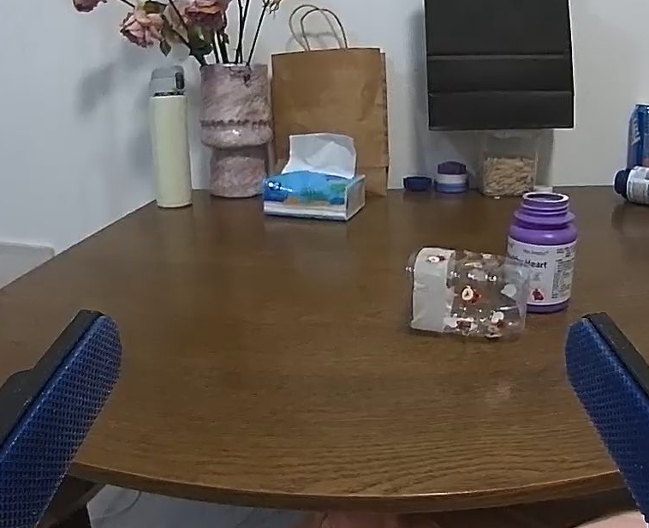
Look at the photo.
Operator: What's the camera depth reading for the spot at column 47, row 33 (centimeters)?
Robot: 96.5 centimeters
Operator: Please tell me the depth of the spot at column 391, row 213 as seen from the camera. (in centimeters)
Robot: 80.7 centimeters
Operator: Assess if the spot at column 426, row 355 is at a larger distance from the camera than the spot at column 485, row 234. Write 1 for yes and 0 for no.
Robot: 0
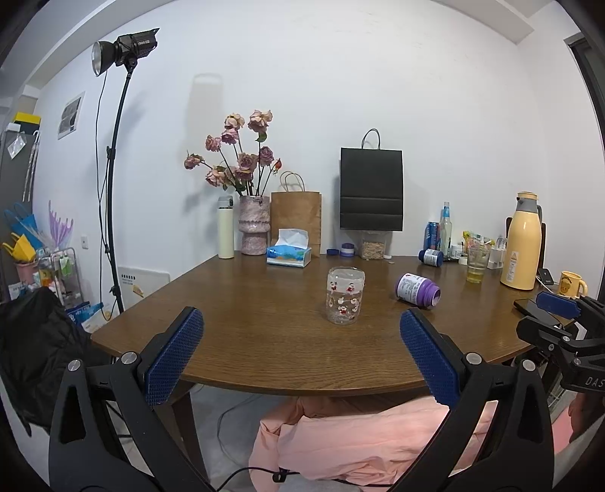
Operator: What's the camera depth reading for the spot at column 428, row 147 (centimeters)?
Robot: 92.0 centimeters
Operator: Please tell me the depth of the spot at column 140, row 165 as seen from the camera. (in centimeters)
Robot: 98.9 centimeters
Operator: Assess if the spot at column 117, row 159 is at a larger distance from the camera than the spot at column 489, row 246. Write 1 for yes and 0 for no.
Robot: 1
